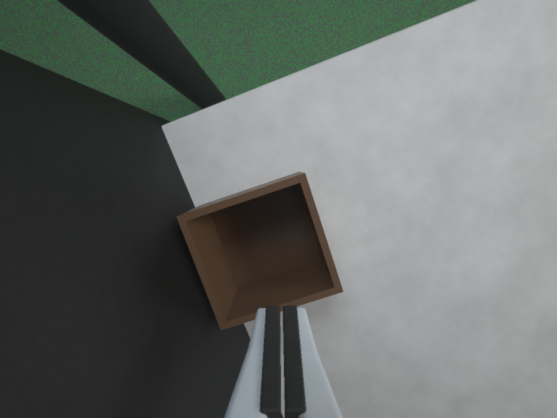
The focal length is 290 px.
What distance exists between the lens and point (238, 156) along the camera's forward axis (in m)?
0.29

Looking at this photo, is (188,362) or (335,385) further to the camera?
(335,385)

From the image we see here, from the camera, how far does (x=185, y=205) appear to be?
27.0 cm

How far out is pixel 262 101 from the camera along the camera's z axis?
28.0cm

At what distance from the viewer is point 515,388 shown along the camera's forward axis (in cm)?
32.1

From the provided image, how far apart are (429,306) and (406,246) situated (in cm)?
7.3

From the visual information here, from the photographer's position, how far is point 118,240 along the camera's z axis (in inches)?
6.13

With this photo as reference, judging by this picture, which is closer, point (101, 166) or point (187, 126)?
point (101, 166)

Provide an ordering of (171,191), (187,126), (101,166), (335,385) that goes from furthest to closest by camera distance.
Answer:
1. (335,385)
2. (187,126)
3. (171,191)
4. (101,166)

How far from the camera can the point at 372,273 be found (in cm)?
30.3

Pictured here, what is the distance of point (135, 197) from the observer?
0.19 metres

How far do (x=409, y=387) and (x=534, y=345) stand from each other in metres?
0.14

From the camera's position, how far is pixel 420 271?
0.30m

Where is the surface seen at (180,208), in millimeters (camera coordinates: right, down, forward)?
(-87, 0, 256)

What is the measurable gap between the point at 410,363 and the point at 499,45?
333 millimetres

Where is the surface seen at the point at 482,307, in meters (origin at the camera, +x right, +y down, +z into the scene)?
(0.218, 0.106, 0.308)

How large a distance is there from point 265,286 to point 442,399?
0.24 m
